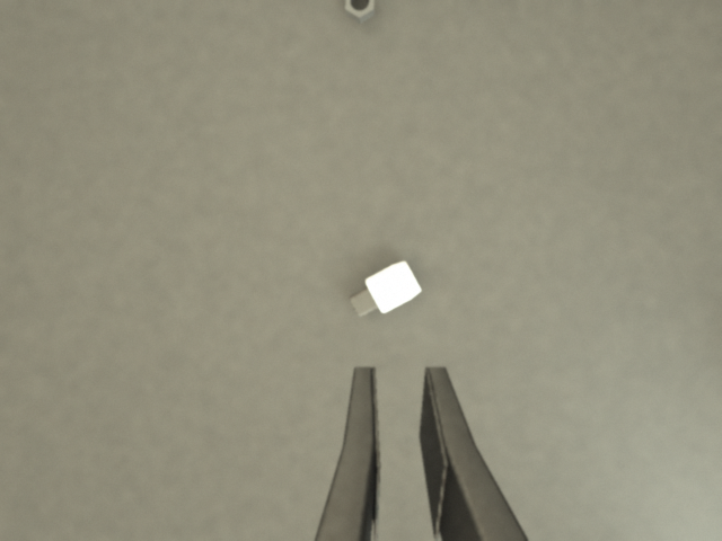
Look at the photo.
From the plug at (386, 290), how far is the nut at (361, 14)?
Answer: ~12.7 cm
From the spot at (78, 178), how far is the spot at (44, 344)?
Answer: ~8.6 cm
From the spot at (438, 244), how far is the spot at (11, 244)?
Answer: ~21.2 cm
